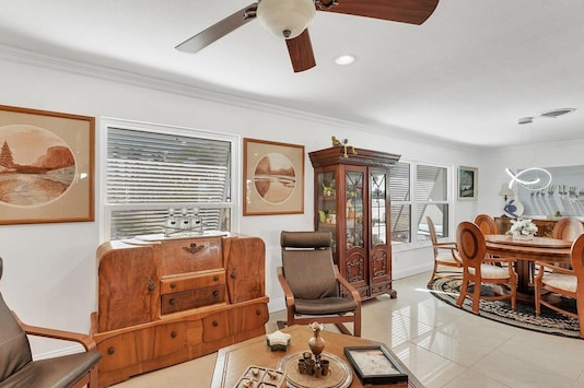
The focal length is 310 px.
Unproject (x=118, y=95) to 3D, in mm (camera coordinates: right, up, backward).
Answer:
(-1588, 900, -2728)

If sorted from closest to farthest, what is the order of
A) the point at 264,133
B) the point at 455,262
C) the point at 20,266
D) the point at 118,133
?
1. the point at 20,266
2. the point at 118,133
3. the point at 264,133
4. the point at 455,262

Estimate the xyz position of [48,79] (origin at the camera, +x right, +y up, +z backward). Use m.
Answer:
(-1.98, 0.93, -2.40)

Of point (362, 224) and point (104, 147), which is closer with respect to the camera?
point (104, 147)

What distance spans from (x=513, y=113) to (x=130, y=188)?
4.71 meters

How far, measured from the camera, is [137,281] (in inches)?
92.5

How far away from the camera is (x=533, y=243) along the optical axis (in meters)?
3.96

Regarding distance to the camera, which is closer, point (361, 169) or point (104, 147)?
point (104, 147)

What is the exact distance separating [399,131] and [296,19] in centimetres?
448

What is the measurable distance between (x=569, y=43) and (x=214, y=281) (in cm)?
330

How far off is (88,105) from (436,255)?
5175 millimetres

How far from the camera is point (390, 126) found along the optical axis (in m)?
4.86

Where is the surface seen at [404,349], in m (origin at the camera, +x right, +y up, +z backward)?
(1.02, -1.42, -2.87)

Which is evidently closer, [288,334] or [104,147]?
[288,334]

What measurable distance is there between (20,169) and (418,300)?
15.0 feet

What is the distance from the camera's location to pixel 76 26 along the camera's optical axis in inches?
76.8

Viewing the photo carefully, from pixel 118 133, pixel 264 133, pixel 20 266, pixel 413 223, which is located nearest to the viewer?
pixel 20 266

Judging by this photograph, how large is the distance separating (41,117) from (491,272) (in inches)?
199

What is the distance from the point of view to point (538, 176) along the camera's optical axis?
21.3 ft

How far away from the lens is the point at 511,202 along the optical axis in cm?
623

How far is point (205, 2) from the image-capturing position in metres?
1.74

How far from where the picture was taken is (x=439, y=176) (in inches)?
249

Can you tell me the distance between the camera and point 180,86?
9.90ft
